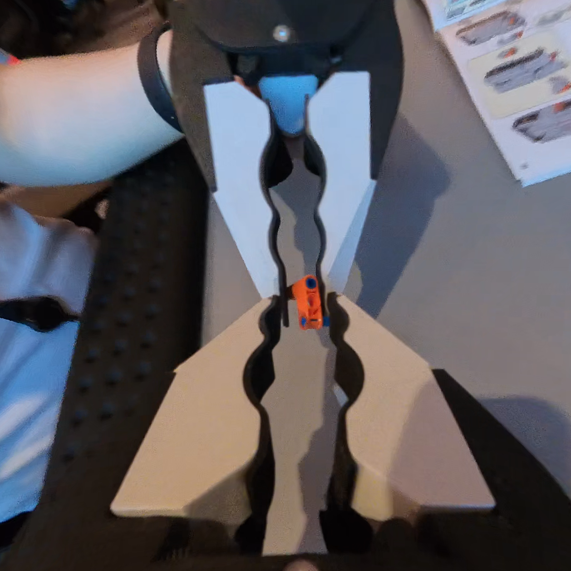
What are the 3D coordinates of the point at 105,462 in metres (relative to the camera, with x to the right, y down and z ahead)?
(-0.035, 0.035, 0.070)

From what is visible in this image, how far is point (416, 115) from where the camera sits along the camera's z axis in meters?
0.29

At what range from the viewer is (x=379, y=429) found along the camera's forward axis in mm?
73

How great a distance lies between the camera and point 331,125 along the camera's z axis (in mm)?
155

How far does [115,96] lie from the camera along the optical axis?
0.999ft

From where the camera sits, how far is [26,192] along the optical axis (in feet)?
1.77

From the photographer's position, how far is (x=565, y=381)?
15.6cm

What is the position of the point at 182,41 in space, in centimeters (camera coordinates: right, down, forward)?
(-3.9, -9.3, 15.9)

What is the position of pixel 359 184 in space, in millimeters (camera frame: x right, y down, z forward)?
(32, -39, 154)

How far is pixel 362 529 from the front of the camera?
0.15 metres

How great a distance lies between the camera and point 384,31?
0.500 feet

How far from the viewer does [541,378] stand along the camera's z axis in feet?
0.53
